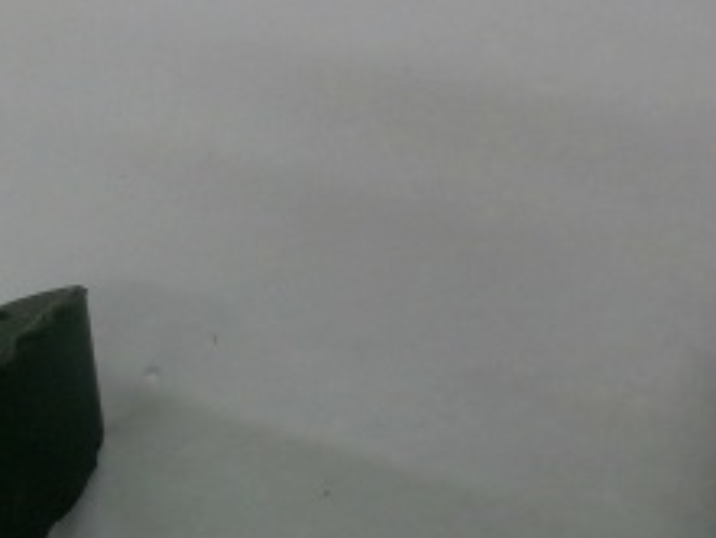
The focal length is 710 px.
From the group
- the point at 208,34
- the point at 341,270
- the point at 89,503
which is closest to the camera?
the point at 89,503

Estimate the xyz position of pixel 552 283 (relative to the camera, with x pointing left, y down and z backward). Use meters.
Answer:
(-0.032, 0.002, -0.114)

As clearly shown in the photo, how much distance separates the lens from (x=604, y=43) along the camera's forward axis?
0.13 meters

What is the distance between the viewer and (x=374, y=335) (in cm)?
11.2

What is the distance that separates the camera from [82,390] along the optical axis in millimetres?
88

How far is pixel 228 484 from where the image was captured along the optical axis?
0.341 ft

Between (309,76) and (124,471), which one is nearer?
(124,471)

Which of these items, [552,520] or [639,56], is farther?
[639,56]

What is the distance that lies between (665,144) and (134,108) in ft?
0.32

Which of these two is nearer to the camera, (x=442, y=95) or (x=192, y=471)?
(x=192, y=471)

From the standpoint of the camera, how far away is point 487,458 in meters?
0.10

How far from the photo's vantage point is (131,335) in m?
0.12

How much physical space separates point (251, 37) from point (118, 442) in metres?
0.08

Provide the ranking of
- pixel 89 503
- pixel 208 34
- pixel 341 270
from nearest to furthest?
pixel 89 503 → pixel 341 270 → pixel 208 34

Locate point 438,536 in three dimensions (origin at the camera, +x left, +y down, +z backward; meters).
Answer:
(-0.011, 0.038, -0.099)

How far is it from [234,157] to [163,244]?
20 millimetres

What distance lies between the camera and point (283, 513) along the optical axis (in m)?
0.10

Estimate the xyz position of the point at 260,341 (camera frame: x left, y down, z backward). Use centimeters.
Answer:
(1.5, 1.2, -11.3)

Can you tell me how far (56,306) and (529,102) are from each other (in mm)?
88

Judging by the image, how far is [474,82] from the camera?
0.13 m

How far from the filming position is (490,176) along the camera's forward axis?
4.83 inches

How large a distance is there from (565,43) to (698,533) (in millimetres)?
89
